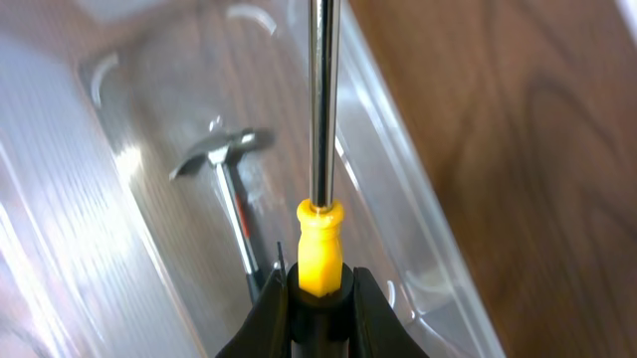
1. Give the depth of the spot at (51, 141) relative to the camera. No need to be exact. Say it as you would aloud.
twenty-four centimetres
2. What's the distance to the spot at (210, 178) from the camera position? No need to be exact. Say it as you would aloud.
twenty-five centimetres
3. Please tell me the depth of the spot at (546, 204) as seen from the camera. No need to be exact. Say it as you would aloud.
twenty-seven centimetres
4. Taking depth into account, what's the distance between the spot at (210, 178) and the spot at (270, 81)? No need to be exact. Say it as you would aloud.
nine centimetres
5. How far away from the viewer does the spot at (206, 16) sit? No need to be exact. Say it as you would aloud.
twenty-five centimetres
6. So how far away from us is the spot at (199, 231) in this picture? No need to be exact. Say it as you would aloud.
twenty-four centimetres
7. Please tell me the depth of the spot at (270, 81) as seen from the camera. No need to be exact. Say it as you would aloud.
twenty-five centimetres
